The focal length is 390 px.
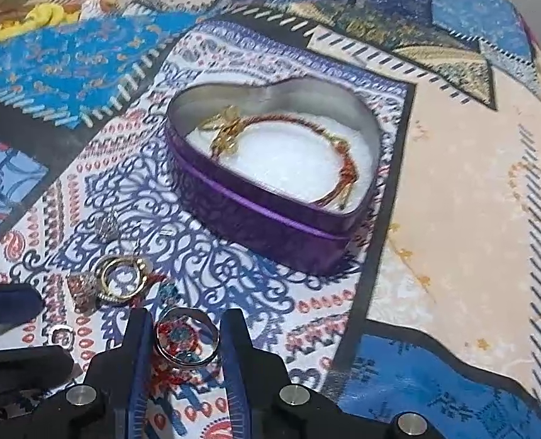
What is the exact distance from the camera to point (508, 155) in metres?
0.234

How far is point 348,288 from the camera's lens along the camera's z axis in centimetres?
14.9

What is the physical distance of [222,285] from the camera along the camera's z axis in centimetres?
14.7

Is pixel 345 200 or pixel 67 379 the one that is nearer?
pixel 67 379

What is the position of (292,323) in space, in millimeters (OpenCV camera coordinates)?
(9, 37, 136)

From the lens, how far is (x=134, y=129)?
8.45 inches

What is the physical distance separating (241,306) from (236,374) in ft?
0.166

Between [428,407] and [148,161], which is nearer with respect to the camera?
[428,407]

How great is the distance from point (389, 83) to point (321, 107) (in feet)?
0.312

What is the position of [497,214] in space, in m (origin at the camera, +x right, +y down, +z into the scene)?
(0.135, -0.003, 0.200)

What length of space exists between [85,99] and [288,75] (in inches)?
5.37

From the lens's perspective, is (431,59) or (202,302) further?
(431,59)

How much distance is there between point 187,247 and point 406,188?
11.7cm

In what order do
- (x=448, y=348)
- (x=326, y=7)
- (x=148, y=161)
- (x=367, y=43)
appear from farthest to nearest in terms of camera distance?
(x=326, y=7) → (x=367, y=43) → (x=148, y=161) → (x=448, y=348)

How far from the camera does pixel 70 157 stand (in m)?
0.195

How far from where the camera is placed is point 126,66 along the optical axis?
24.3 cm

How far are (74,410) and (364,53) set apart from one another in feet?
0.944

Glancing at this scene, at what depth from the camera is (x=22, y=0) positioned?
2.801 ft

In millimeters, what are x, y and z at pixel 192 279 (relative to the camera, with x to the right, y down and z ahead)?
(-30, 24, 150)

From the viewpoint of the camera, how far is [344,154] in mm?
172

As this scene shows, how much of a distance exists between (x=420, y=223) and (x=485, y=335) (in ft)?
0.205

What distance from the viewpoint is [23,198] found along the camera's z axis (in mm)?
172

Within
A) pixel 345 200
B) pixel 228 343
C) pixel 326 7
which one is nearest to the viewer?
pixel 228 343
